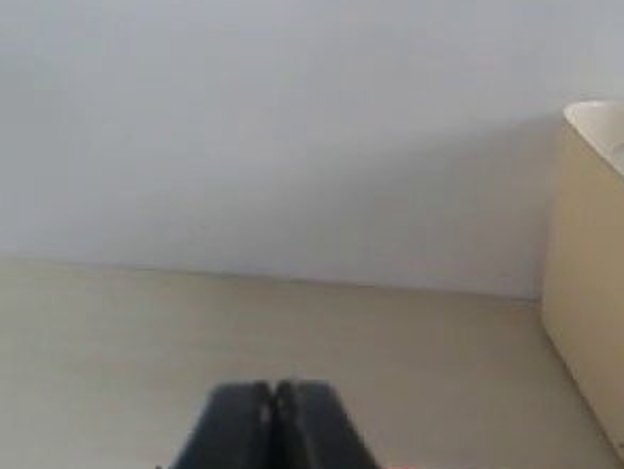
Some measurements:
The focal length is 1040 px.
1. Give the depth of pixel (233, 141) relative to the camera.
~681 mm
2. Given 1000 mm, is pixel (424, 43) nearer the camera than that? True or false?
True
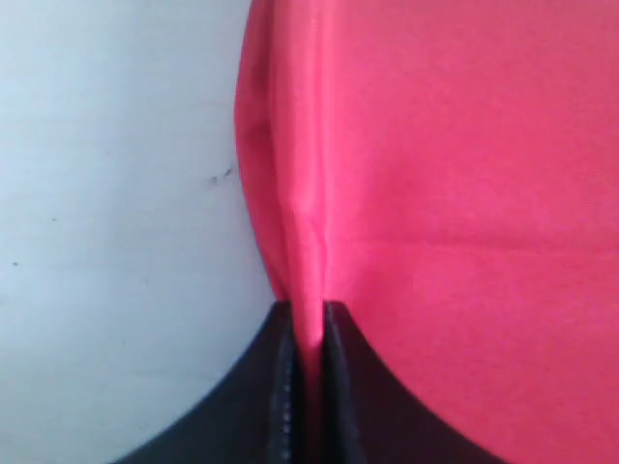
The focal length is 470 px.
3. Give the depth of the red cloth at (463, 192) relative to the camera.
~132 mm
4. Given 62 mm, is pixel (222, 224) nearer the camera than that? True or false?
False
